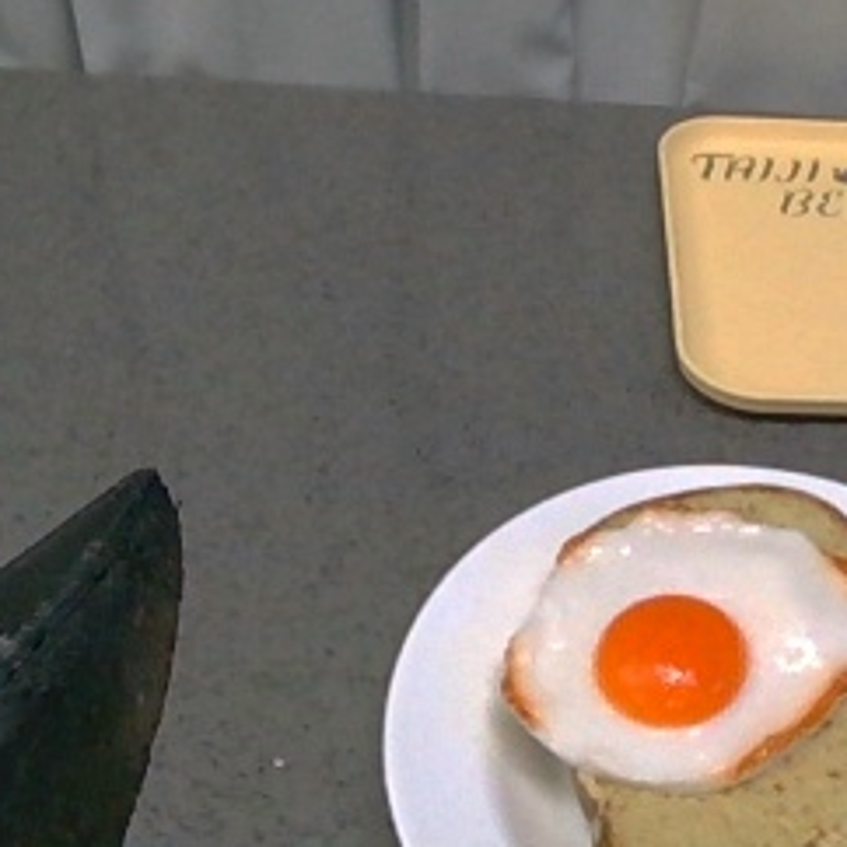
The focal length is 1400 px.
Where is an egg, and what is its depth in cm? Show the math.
Location: (684, 649)
Edge pixels: (535, 605), (840, 695)
Span in the image = sqrt((840 - 535)**2 + (695 - 605)**2) = 318 px
True span ~ 8.6 cm
Distance from the camera = focal length * true span / span in the image = 1400 * 8.6 / 318 = 37.9 cm
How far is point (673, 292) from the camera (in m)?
0.589
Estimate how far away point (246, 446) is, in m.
0.511
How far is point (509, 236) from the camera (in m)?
0.645
